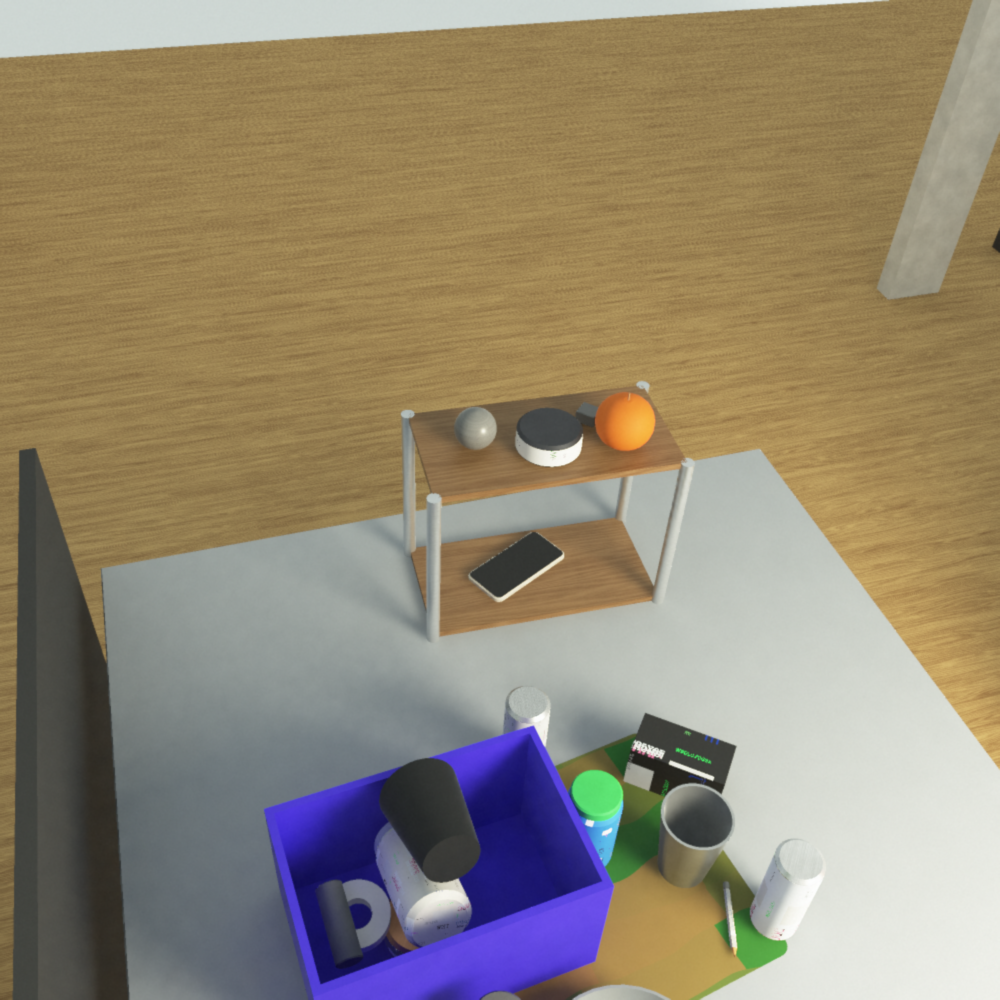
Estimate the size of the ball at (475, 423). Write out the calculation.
Actual size ≈ 5.3 cm
Opposite edges: (475, 407), (475, 449)
Apparent size = 449 − 407 = 42 px
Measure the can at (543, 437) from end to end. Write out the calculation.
Actual size ≈ 8.2 cm
Opposite edges: (516, 437), (581, 437)
Apparent size = 581 − 516 = 65 px
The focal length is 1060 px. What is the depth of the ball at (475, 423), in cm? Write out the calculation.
Depth = focal length × actual size / apparent size = 1060 × 5.3 / 42 = 133.8 cm
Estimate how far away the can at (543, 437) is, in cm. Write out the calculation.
Depth = focal length × actual size / apparent size = 1060 × 8.2 / 65 = 133.7 cm
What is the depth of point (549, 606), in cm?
151.8
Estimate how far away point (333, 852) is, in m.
1.177
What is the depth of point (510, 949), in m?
1.049
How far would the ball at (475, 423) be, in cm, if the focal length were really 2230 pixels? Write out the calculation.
Depth = focal length × actual size / apparent size = 2230 × 5.3 / 42 = 281.4 cm
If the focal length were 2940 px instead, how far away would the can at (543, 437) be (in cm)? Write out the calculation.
Depth = focal length × actual size / apparent size = 2940 × 8.2 / 65 = 370.9 cm
